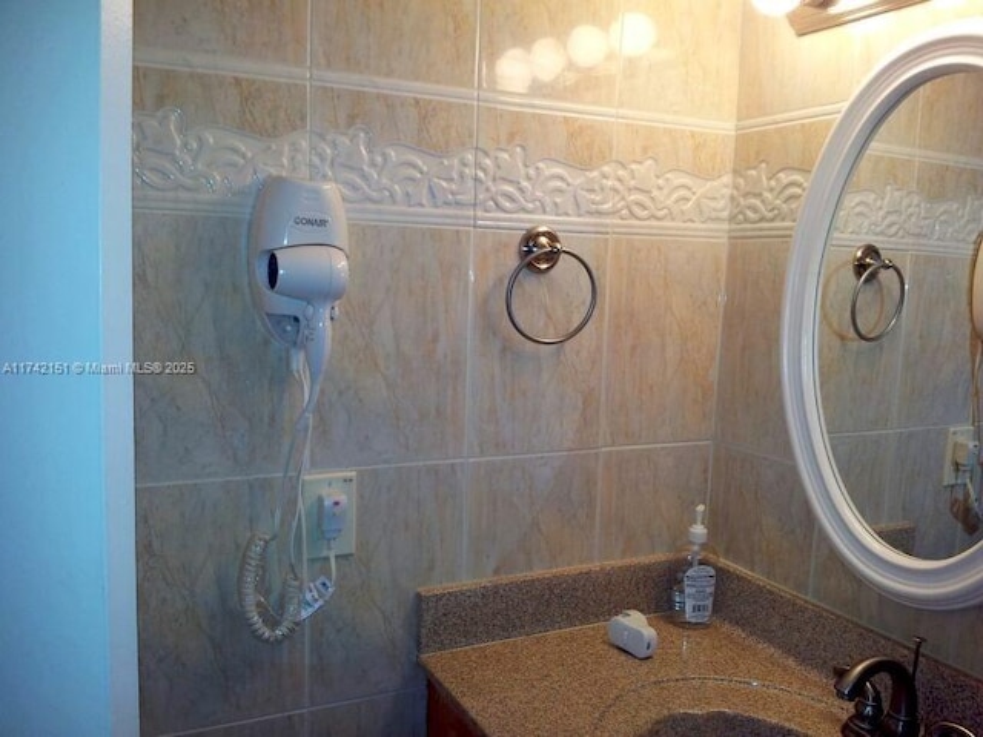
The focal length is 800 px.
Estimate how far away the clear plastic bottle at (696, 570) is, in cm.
154.3
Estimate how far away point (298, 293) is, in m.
1.129
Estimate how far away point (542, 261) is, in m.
1.387
